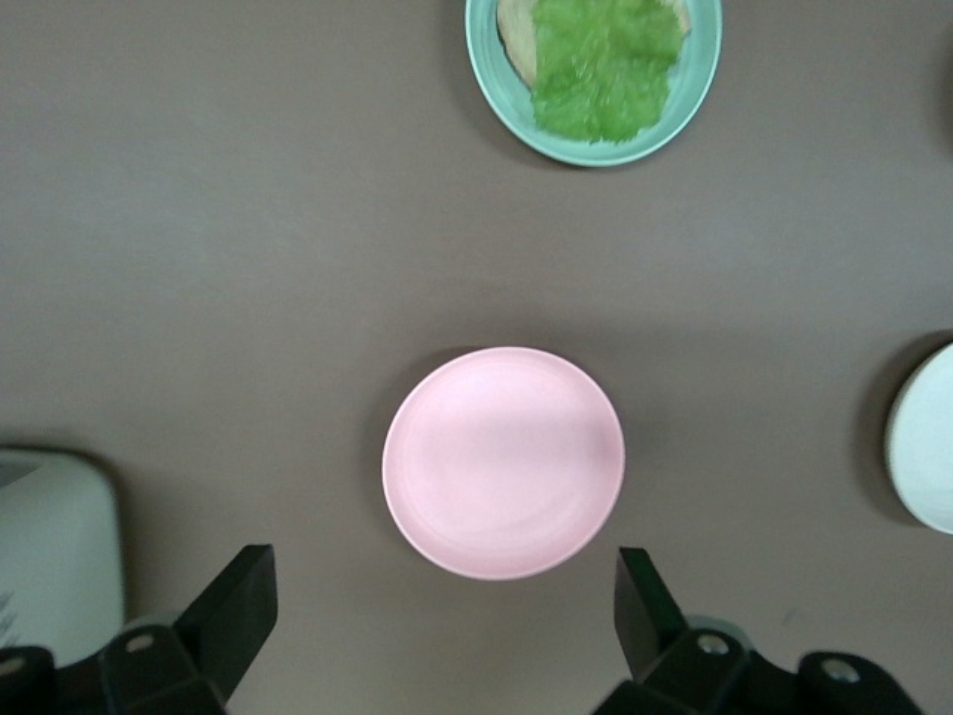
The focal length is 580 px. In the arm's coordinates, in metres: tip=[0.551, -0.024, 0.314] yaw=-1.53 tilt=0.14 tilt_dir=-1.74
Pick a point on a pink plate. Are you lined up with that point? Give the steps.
Pink plate: at (504, 450)
Where the gripper would land: (416, 399)
Gap right in the picture ~ 0.072 m
Gap up in the picture ~ -0.049 m
Picture right, in the arm's axes = (cos(yaw), sin(yaw)) = (cos(-1.53), sin(-1.53)) = (0.041, -0.999)
Picture up, in the arm's axes = (-sin(yaw), cos(yaw)) = (0.999, 0.041)
Move = gap right * picture right + gap up * picture up = 0.072 * (0.041, -0.999) + (-0.049) * (0.999, 0.041) = (-0.046, -0.074) m
Target = tip + move = (0.551, -0.024) + (-0.046, -0.074) = (0.505, -0.098) m
Distance to move = sqrt((-0.046)**2 + (-0.074)**2) = 0.087 m
Lined up (within 0.02 m)? 0.087 >= 0.02, so no
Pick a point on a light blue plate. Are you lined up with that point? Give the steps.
Light blue plate: at (690, 78)
Where the gripper would land: (416, 399)
Gap right in the picture ~ 0.218 m
Gap up in the picture ~ 0.247 m
Picture right, in the arm's axes = (cos(yaw), sin(yaw)) = (cos(-1.53), sin(-1.53)) = (0.041, -0.999)
Picture up, in the arm's axes = (-sin(yaw), cos(yaw)) = (0.999, 0.041)
Move = gap right * picture right + gap up * picture up = 0.218 * (0.041, -0.999) + 0.247 * (0.999, 0.041) = (0.256, -0.208) m
Target = tip + move = (0.551, -0.024) + (0.256, -0.208) = (0.807, -0.232) m
Distance to move = sqrt(0.256**2 + (-0.208)**2) = 0.330 m
Lined up (within 0.02 m)? 0.330 >= 0.02, so no
